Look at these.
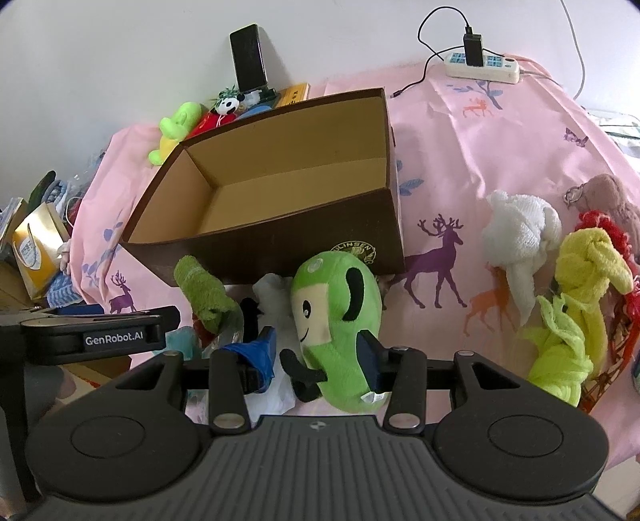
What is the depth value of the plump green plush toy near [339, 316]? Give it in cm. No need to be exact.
21 cm
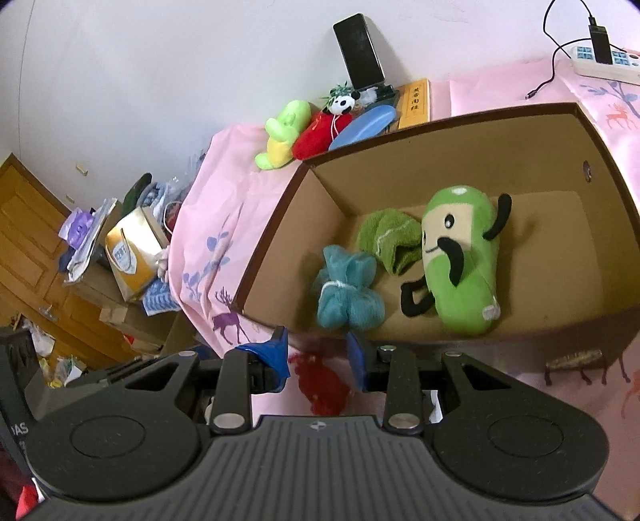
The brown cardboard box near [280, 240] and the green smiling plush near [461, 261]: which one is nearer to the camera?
the green smiling plush
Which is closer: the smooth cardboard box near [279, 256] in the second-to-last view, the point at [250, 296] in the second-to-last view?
the smooth cardboard box near [279, 256] in the second-to-last view
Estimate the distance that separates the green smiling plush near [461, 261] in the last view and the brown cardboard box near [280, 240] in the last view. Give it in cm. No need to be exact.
19 cm
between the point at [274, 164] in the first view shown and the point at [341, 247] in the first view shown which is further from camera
the point at [274, 164] in the first view shown
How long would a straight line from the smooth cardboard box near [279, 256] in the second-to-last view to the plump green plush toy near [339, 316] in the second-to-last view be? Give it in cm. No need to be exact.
9 cm
